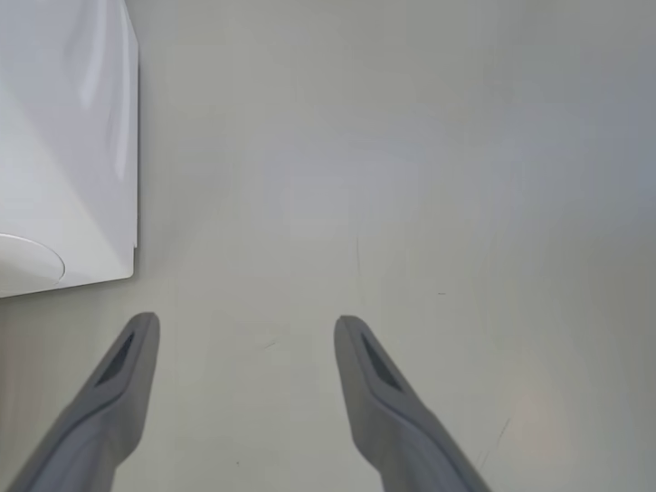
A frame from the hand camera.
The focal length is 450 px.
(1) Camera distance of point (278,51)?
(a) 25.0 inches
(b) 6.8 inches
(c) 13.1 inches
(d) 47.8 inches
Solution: a
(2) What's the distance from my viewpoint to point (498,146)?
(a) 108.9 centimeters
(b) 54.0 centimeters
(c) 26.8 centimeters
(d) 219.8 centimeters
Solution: b
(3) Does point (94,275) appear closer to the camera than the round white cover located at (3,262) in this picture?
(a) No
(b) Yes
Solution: a
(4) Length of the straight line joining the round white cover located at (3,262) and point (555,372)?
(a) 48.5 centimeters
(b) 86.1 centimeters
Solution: a
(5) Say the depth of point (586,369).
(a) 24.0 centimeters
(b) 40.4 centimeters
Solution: b
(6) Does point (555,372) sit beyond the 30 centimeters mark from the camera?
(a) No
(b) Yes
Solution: b
